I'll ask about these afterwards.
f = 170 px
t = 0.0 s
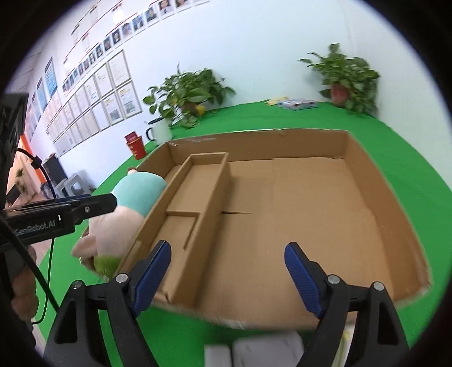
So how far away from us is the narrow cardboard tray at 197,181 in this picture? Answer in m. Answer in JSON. {"answer_m": 0.315}
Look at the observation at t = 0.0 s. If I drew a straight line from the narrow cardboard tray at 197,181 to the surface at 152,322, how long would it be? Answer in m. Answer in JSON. {"answer_m": 0.249}
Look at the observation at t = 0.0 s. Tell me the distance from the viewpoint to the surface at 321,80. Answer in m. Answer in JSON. {"answer_m": 0.861}
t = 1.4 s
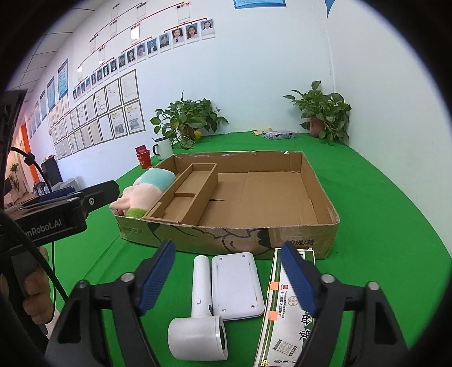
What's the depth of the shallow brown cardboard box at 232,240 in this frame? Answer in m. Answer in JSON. {"answer_m": 0.262}
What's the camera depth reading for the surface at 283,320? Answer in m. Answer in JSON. {"answer_m": 0.149}
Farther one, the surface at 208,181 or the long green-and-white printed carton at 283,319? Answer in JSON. {"answer": "surface at 208,181"}
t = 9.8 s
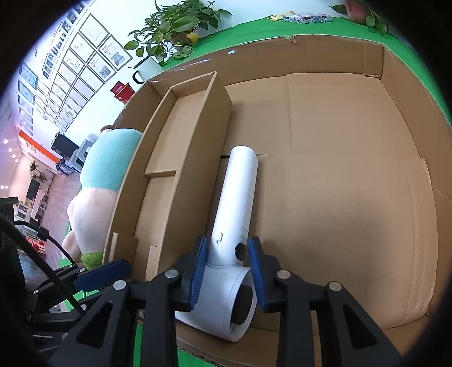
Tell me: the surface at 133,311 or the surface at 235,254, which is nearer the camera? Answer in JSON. {"answer": "surface at 133,311"}
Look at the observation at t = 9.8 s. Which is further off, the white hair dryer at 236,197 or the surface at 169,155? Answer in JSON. {"answer": "surface at 169,155"}
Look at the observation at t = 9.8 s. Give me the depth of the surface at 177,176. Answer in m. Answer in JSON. {"answer_m": 0.142}
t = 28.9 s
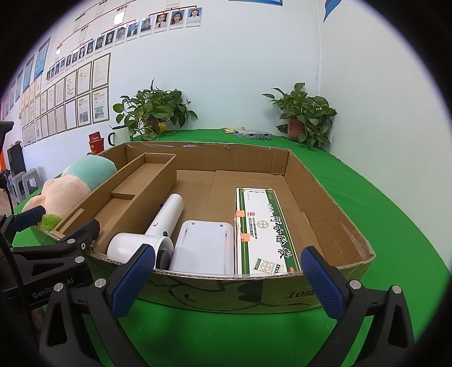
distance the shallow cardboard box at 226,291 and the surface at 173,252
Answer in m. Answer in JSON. {"answer_m": 0.078}
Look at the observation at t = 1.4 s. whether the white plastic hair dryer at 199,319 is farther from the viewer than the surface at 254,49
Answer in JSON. {"answer": false}
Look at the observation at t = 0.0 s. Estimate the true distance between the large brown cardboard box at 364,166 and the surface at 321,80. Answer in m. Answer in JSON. {"answer_m": 1.021}
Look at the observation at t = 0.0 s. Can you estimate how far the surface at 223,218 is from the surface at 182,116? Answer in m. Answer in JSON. {"answer_m": 0.874}
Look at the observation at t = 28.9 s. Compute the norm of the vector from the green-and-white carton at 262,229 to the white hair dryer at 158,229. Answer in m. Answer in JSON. {"answer_m": 0.120}
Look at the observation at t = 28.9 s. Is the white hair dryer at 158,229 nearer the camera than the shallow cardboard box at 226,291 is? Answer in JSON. {"answer": false}
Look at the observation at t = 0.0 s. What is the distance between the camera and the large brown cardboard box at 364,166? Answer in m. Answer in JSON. {"answer_m": 0.239}
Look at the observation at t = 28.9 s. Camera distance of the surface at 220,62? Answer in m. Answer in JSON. {"answer_m": 0.994}
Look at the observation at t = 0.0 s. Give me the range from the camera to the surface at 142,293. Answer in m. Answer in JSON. {"answer_m": 0.066}
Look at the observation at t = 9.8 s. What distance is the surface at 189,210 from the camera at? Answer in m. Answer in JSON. {"answer_m": 0.150}
